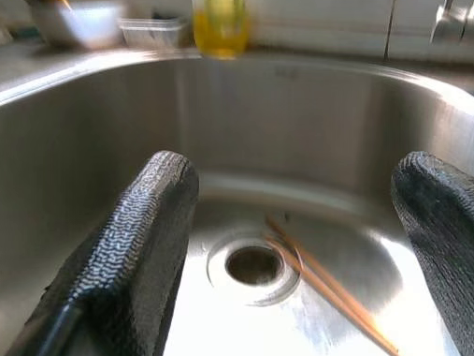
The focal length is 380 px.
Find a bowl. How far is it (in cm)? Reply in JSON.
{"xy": [88, 25], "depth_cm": 47.8}
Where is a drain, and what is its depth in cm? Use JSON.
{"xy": [250, 272], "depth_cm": 42.0}
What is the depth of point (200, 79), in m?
0.482
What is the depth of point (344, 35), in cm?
48.4
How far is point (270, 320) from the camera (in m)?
0.366
